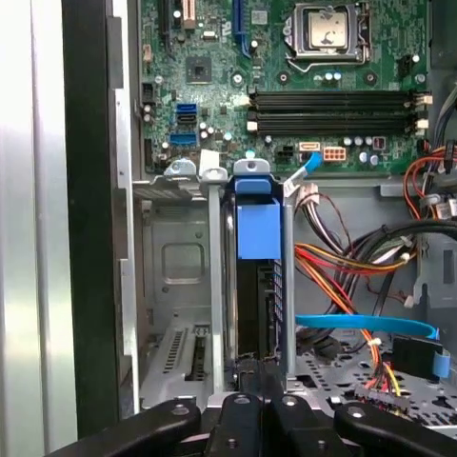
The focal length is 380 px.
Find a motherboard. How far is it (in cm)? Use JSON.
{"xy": [303, 57], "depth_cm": 31.4}
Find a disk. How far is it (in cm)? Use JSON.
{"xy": [258, 232], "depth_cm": 18.2}
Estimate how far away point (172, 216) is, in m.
0.332
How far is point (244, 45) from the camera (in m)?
0.300
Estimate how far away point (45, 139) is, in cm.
32.9
